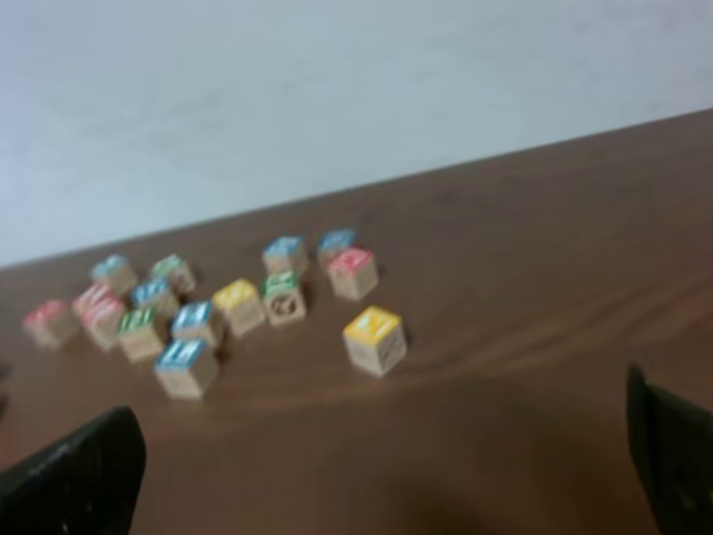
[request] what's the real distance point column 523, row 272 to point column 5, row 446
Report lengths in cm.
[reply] Best guess: 42.1 cm.
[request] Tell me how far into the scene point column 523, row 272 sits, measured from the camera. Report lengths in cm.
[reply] Depth: 39.9 cm.
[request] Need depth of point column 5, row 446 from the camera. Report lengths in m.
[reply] About 0.363 m from the camera.
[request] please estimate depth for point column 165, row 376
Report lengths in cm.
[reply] Approximately 35.5 cm.
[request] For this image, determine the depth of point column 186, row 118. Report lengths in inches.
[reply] I'd estimate 22.3 in.
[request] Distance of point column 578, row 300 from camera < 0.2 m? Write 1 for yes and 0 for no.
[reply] 0
